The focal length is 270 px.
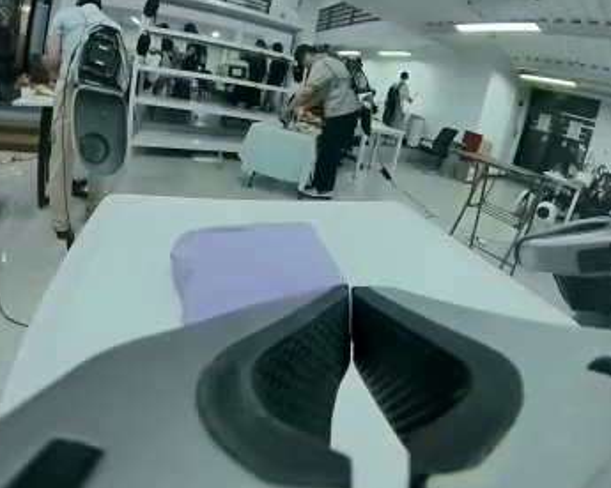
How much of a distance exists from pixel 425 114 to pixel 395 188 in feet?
8.947

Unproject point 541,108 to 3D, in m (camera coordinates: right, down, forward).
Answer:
(5.083, -2.571, 3.888)

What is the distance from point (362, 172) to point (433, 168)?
2153 millimetres

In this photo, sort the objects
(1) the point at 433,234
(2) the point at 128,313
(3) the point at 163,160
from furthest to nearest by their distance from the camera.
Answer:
(3) the point at 163,160 > (1) the point at 433,234 > (2) the point at 128,313

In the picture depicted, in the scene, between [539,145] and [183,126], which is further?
[539,145]

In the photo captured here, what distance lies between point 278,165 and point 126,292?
224.3cm

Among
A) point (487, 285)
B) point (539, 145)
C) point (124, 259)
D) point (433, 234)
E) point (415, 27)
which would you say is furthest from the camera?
point (539, 145)

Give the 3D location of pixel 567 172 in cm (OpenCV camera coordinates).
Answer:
(412.1, -82.0, 296.0)

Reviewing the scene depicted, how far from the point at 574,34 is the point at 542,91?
2.727 m

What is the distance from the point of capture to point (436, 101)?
15.040ft

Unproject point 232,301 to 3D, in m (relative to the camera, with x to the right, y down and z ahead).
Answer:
(-0.095, 0.077, 0.365)

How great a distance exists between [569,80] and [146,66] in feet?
22.580

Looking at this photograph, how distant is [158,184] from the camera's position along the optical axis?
235.1cm

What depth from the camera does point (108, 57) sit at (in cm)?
105.4

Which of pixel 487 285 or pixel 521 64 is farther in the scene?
pixel 521 64

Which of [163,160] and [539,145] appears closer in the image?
[163,160]

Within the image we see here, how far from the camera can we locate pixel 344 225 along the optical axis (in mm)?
610

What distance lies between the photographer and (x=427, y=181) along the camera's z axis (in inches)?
161.38

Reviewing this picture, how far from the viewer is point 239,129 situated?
383.8 centimetres

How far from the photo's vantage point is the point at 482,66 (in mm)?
3680

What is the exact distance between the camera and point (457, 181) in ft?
14.756

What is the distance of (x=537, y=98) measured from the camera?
12.624ft

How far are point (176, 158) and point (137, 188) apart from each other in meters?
0.909
